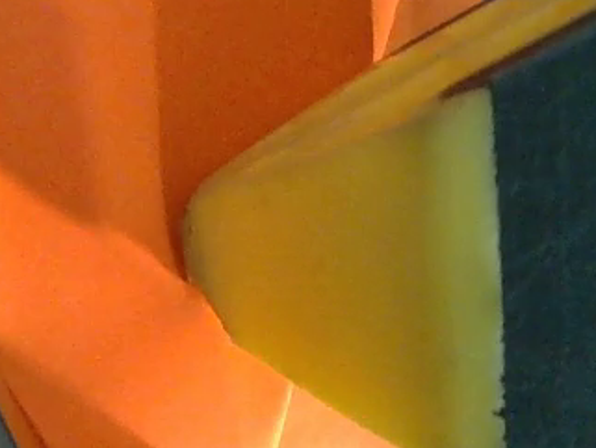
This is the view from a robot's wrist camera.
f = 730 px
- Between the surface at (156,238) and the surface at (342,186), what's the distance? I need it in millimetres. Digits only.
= 27
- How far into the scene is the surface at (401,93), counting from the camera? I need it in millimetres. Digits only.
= 71
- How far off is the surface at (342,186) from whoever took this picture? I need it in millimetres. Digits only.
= 65
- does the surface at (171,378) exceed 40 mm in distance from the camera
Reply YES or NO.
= YES
